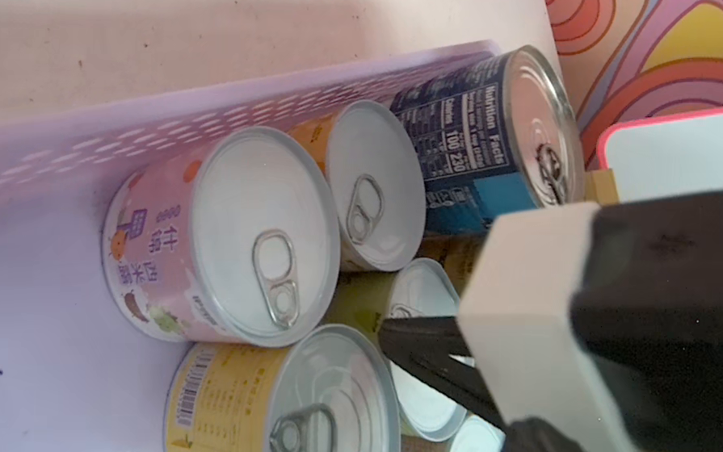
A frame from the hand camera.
For the bigger blue-labelled can located at (481, 136) and the yellow-labelled can located at (283, 443), whose distance to the camera is larger? the bigger blue-labelled can
Along the viewing direction, how far away is the spot at (49, 433) in cm? A rough figure will do. 18 cm
Compute the depth of the spot at (274, 6) in camera coordinates. I need it in cm. A rough figure will do. 31 cm
Which is at less depth: the spot at (325, 130) or the spot at (2, 406)? the spot at (2, 406)
How far off is the spot at (325, 130) from the spot at (2, 406) in cm? A rough figure will do. 16 cm
Is it the spot at (45, 409) or the spot at (130, 17) that's farther from the camera? the spot at (130, 17)
